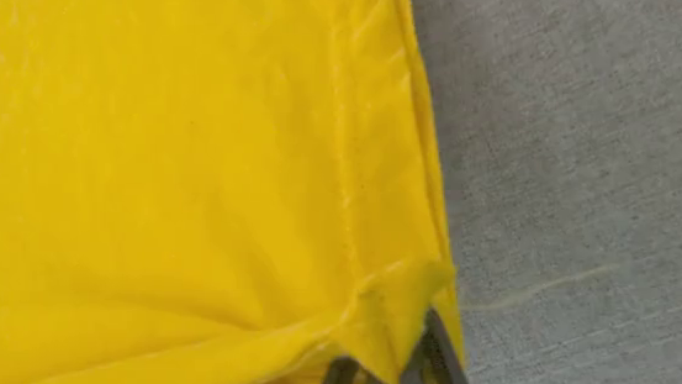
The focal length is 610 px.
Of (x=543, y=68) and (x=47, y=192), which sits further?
(x=47, y=192)

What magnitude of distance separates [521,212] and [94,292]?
11.6cm

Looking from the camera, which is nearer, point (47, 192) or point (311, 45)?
point (311, 45)

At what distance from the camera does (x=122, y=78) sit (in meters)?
0.174

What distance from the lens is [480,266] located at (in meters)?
0.147

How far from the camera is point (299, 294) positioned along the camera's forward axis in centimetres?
14.3

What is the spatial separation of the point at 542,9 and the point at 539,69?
0.044ft

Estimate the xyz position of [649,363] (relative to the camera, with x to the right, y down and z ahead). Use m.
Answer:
(0.074, 0.041, 0.138)

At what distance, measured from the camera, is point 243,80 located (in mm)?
156

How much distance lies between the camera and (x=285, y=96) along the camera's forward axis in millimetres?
149

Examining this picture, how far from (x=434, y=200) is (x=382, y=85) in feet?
0.090

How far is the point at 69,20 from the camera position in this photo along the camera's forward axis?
18.5 cm

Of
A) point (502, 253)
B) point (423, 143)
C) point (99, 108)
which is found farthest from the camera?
point (99, 108)

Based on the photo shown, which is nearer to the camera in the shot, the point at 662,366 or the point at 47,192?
the point at 662,366

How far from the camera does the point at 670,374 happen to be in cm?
13.8

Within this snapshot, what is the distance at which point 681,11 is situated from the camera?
0.411ft

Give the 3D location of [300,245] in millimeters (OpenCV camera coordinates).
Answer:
(-9, 13, 143)

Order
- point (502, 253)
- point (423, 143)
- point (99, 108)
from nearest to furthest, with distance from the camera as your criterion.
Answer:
point (423, 143)
point (502, 253)
point (99, 108)

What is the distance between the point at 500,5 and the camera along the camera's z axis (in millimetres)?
141

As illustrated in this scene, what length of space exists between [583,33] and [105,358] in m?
0.145

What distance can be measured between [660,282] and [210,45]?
0.407 feet

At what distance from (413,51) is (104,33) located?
0.095 meters

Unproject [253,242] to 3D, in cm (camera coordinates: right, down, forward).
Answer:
(-2.1, 1.3, 15.0)
